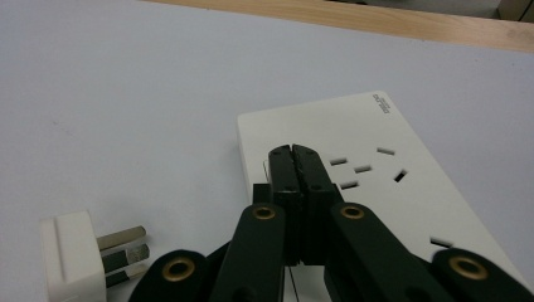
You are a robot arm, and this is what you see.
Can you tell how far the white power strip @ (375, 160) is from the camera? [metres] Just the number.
0.123

